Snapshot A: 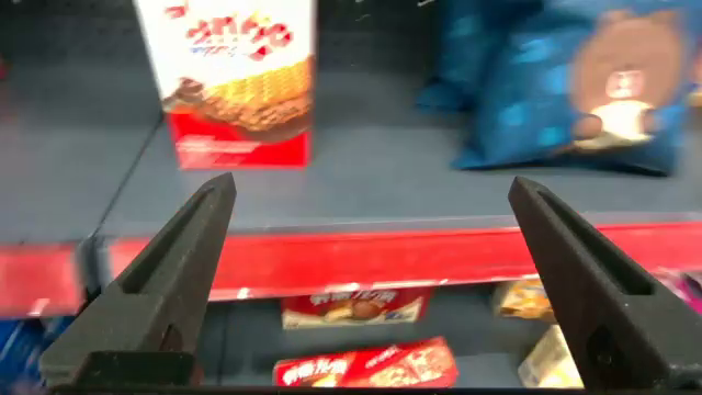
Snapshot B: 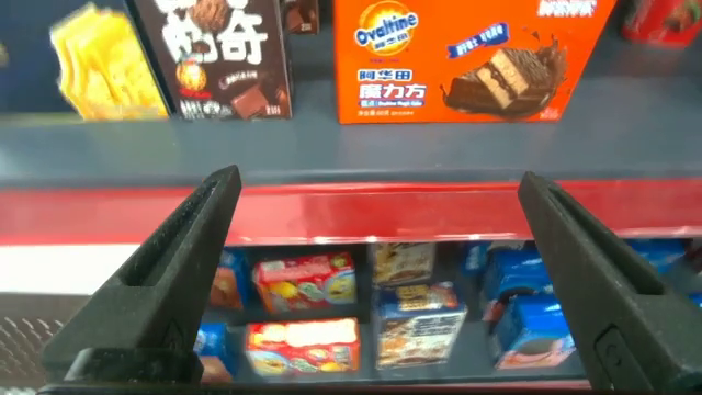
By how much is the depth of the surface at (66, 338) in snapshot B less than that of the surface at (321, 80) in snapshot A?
16.0in.
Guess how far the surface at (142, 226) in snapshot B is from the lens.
Approx. 9.3in.
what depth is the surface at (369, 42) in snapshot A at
Approx. 19.6in.
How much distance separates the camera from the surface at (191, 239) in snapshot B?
Approx. 3.5in.
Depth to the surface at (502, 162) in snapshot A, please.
Approx. 12.3in.
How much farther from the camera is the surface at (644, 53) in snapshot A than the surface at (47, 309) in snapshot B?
1.5in.
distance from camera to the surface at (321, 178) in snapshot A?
Approx. 11.9in.
